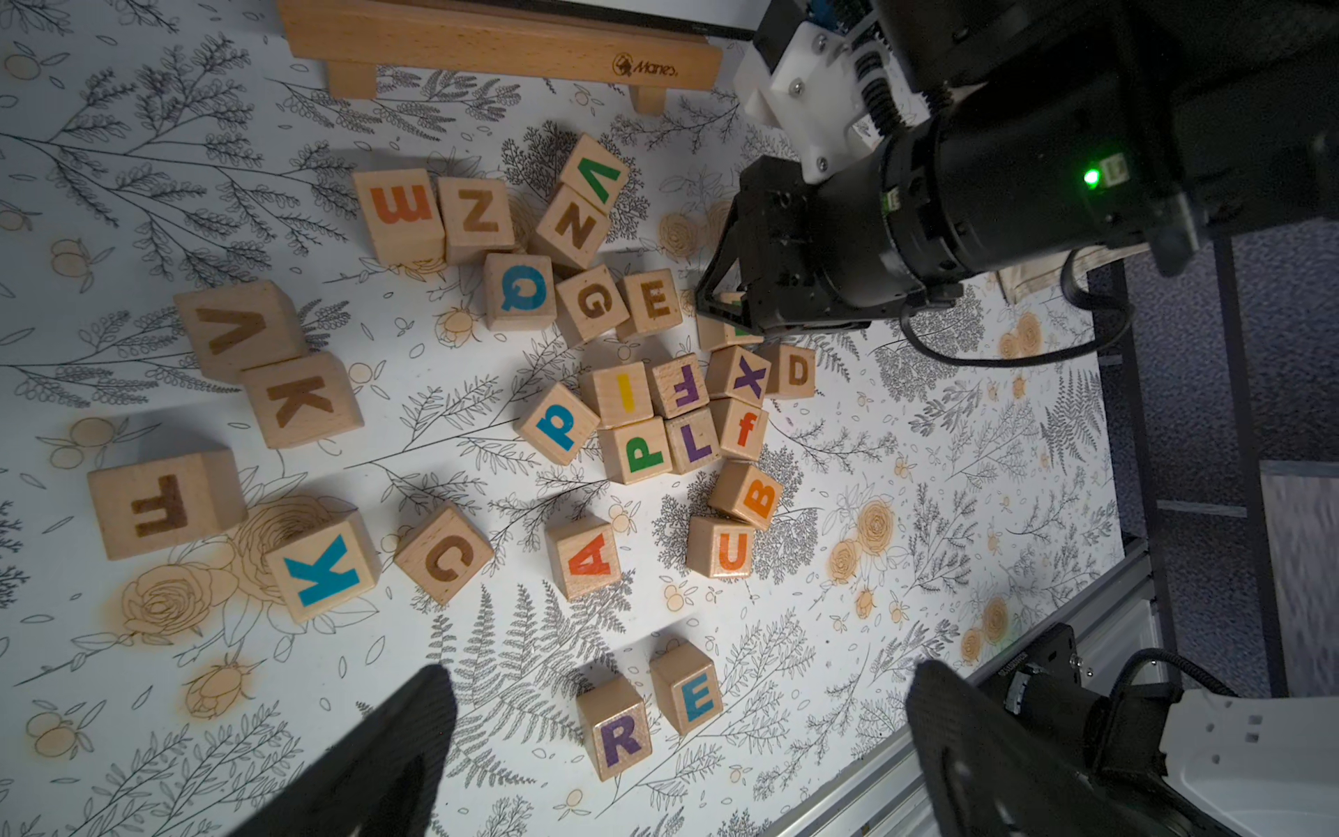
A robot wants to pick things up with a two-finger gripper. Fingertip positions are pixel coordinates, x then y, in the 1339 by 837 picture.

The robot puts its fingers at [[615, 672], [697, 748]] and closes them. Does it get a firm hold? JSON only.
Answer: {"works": false, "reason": "slips"}

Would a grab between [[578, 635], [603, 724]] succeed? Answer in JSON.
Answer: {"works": false, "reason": "misses"}

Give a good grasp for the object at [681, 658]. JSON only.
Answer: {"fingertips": [[665, 626], [681, 738]]}

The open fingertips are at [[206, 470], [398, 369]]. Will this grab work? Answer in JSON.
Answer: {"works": false, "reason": "blocked"}

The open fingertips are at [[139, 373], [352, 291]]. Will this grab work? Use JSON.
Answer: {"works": true}

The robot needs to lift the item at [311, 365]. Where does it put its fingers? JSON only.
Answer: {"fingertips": [[214, 413], [357, 334]]}

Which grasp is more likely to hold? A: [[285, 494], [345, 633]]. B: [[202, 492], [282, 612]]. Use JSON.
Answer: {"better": "A", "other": "finger_hits_object"}

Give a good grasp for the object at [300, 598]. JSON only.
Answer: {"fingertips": [[305, 474], [359, 638]]}

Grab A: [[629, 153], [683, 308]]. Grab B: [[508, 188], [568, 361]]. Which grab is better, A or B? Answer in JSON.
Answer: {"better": "B", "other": "slips"}

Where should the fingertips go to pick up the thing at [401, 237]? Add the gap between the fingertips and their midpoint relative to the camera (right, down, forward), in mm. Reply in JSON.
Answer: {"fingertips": [[509, 188], [584, 355]], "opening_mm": 90, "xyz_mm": [-69, -72, 255]}

